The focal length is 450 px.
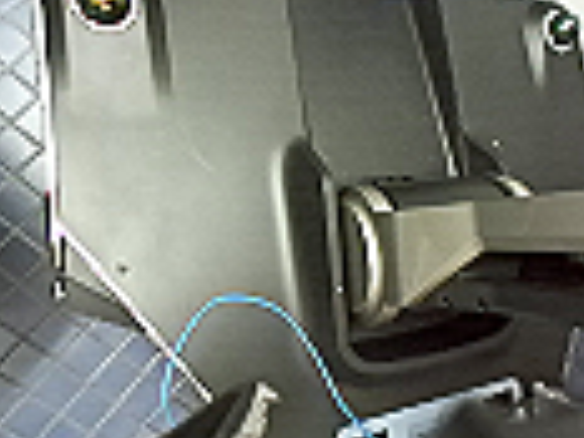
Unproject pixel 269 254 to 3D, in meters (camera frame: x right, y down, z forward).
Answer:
(-0.020, 0.032, 0.414)

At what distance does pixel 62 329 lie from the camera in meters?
0.640

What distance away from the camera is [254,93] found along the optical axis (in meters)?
0.437

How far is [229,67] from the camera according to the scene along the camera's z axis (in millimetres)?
435

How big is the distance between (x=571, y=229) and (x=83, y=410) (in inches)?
26.07

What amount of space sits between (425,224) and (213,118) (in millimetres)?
221

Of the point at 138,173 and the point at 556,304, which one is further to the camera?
the point at 138,173

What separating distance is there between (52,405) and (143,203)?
1.367ft

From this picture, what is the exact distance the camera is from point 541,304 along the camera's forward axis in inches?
9.72

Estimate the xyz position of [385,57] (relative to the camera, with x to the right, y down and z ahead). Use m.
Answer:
(0.111, -0.191, 0.535)

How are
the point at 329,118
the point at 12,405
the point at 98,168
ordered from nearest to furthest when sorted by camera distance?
the point at 98,168 < the point at 329,118 < the point at 12,405

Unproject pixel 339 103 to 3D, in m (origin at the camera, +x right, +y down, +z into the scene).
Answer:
(0.053, -0.128, 0.501)

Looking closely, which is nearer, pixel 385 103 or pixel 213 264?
pixel 213 264

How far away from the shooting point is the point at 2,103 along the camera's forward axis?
63.1 cm

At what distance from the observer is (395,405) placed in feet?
1.411

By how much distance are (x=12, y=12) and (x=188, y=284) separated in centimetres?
51.3

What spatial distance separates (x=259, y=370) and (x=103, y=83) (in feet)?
0.923

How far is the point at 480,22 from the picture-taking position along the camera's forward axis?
54.1 cm

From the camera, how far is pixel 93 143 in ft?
1.264

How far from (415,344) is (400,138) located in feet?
0.749

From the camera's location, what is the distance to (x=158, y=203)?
0.392m

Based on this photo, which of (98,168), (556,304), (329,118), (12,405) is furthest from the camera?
(12,405)

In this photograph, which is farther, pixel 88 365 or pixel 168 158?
pixel 88 365
